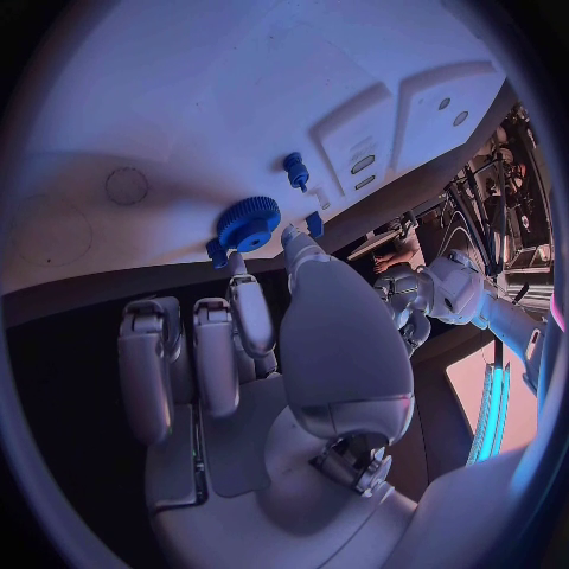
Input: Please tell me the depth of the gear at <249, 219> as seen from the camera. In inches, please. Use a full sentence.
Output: The estimated depth of the gear at <249, 219> from the camera is 4.9 inches.
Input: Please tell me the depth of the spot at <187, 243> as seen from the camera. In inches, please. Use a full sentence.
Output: The estimated depth of the spot at <187, 243> from the camera is 5.4 inches.
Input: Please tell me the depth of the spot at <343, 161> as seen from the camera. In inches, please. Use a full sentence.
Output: The estimated depth of the spot at <343, 161> from the camera is 4.1 inches.
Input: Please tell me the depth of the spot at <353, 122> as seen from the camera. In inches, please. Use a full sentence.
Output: The estimated depth of the spot at <353, 122> from the camera is 2.8 inches.
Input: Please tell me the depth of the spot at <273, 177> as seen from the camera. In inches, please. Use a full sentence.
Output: The estimated depth of the spot at <273, 177> from the camera is 4.3 inches.
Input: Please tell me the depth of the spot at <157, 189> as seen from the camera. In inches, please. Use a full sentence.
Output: The estimated depth of the spot at <157, 189> from the camera is 2.7 inches.
